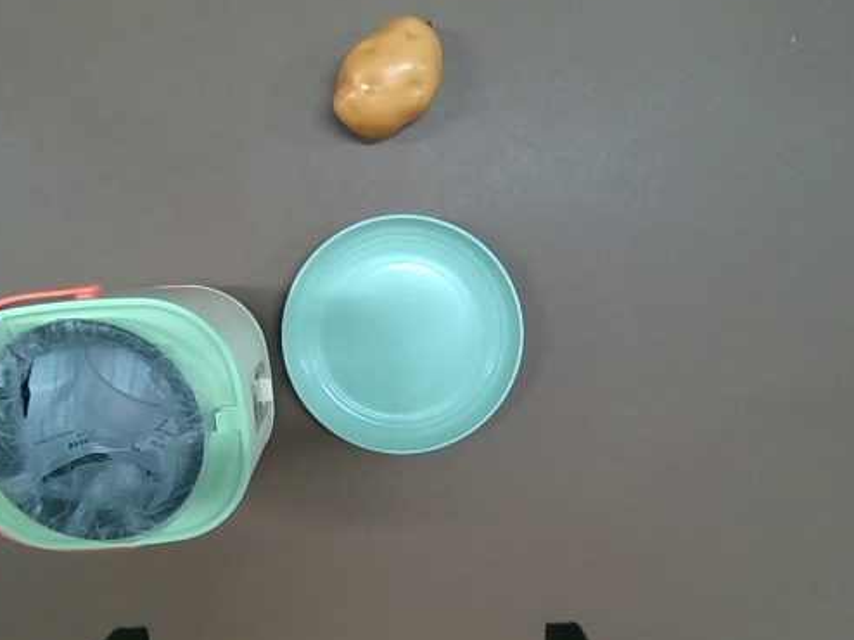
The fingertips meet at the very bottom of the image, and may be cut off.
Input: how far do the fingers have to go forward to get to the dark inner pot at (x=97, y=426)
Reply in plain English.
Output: About 9.7 inches along the axis.
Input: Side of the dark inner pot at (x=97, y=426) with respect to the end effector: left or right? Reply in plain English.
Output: Pretty sure it's left.
